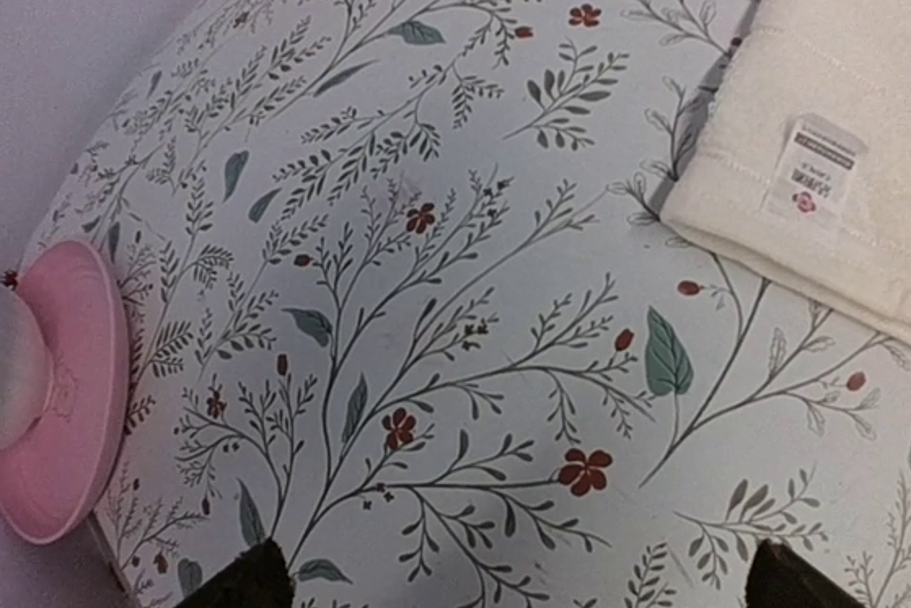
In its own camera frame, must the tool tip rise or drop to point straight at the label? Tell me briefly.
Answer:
Move up in the image.
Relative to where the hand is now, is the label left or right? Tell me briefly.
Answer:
Right.
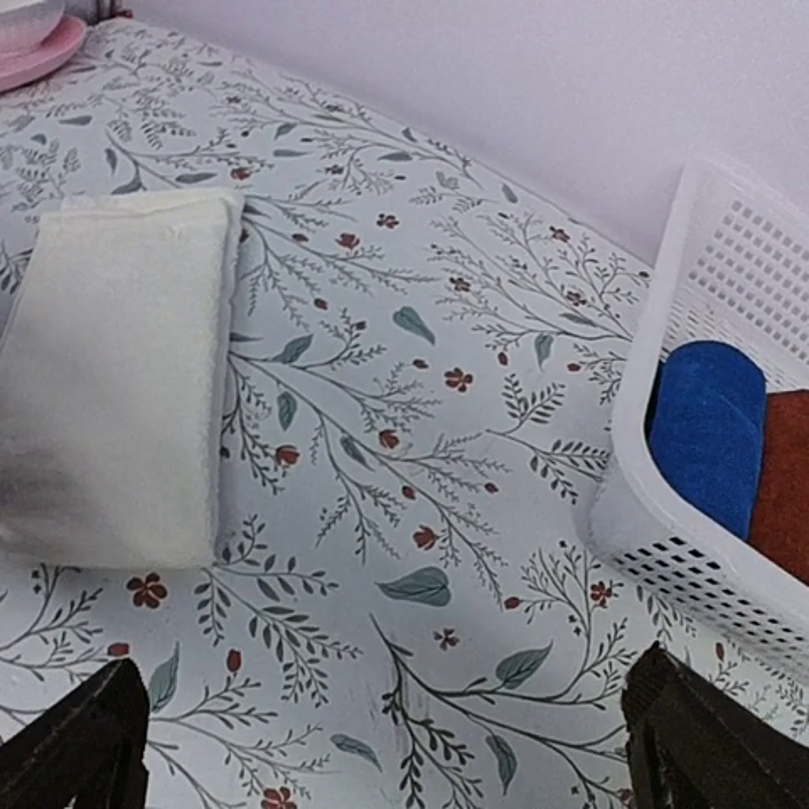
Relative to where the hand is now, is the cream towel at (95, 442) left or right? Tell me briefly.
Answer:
Left.
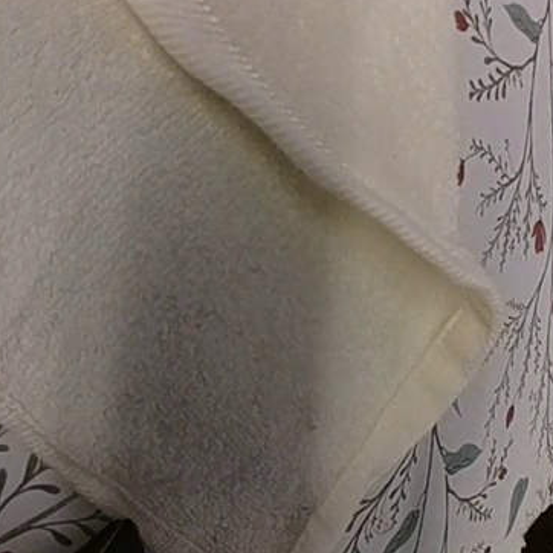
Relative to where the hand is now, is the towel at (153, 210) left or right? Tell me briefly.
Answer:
Left.
